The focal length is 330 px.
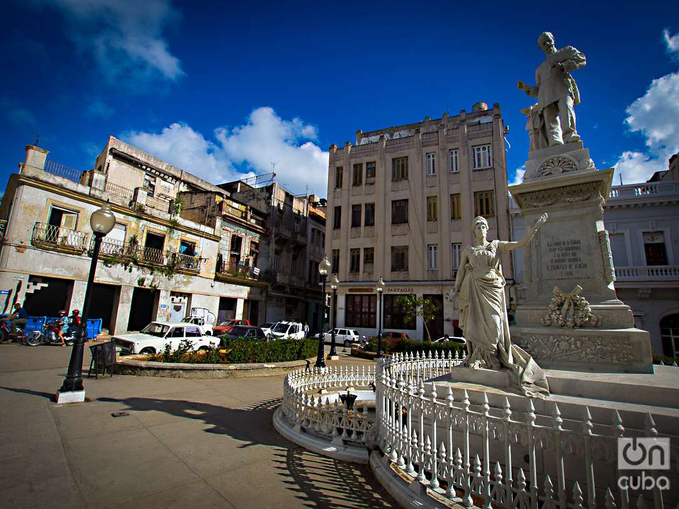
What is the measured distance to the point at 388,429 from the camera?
4.12m

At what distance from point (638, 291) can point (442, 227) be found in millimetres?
12006

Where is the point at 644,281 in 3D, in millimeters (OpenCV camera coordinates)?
(16804, 1512, 18494)

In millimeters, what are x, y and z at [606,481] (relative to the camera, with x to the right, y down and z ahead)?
(2562, 2179, 3225)

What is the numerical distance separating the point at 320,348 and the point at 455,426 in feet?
22.1

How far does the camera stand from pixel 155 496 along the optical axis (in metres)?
3.31

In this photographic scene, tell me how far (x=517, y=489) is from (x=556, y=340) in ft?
11.0

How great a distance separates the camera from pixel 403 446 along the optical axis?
3.77 m

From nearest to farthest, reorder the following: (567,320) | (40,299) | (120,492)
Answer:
(120,492) < (567,320) < (40,299)

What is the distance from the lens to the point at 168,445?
15.1 ft

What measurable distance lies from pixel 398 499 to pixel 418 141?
28.0 m

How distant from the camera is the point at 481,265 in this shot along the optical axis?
5153 millimetres

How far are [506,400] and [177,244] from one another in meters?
24.9

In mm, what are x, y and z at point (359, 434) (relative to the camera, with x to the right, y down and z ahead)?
(322, 2931, 5406)

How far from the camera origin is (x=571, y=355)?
204 inches

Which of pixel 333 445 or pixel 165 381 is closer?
pixel 333 445

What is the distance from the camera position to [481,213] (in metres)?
25.2

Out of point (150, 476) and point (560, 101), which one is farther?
point (560, 101)

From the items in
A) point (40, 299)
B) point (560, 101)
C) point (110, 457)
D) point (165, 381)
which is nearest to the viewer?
point (110, 457)

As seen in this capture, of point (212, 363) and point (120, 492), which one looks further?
point (212, 363)

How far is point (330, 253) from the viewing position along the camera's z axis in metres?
29.3

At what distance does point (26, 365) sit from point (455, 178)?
87.4ft

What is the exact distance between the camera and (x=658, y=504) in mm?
2070
